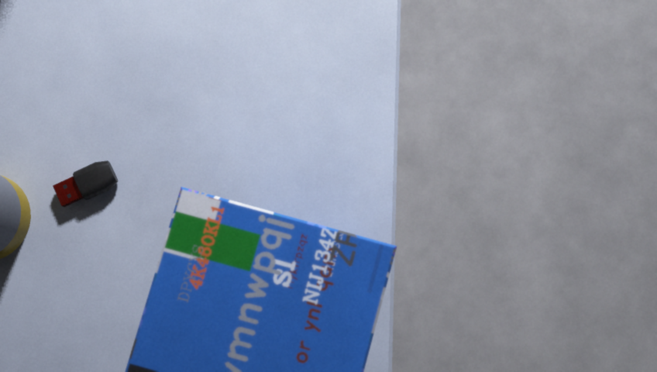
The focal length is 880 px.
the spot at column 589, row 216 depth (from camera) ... 43 in
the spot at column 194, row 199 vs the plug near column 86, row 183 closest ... the spot at column 194, row 199
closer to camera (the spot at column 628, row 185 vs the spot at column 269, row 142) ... the spot at column 269, row 142
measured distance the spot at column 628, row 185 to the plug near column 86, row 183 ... 33 in
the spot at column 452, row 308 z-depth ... 43 in
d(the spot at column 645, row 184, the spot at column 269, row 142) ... 31 in
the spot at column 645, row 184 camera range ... 44 in
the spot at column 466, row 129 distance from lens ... 44 in
